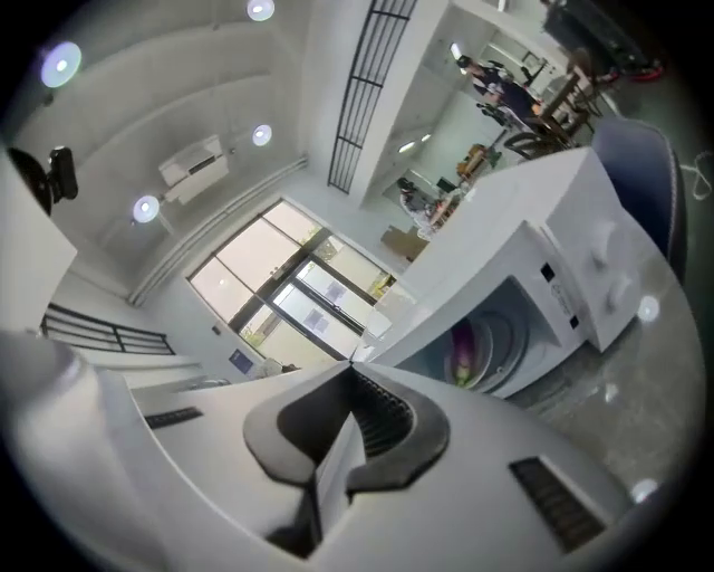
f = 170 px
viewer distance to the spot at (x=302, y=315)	350.8 centimetres.
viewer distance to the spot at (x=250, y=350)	288.1 centimetres.
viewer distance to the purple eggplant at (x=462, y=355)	30.2 centimetres.
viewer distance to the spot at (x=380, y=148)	282.7 centimetres.
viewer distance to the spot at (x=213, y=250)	335.5 centimetres.
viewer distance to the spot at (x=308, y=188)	420.4 centimetres.
